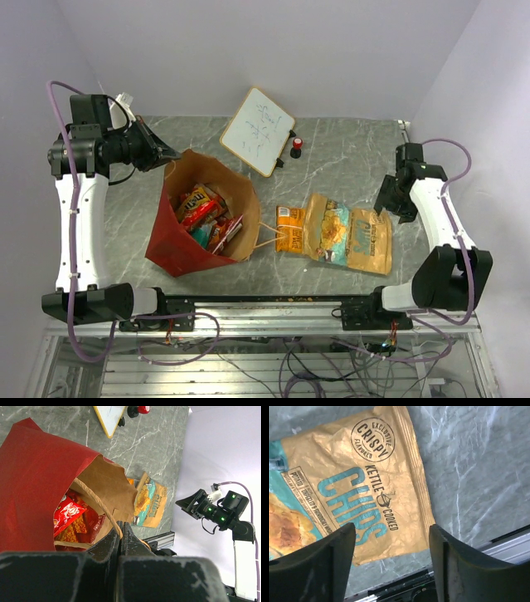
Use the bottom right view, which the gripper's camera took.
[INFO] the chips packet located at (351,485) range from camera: 227 millimeters
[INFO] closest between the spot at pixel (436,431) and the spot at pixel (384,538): the spot at pixel (436,431)
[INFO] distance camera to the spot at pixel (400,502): 250 millimeters
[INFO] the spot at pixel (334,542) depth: 102 millimeters
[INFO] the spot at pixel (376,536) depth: 277 millimeters
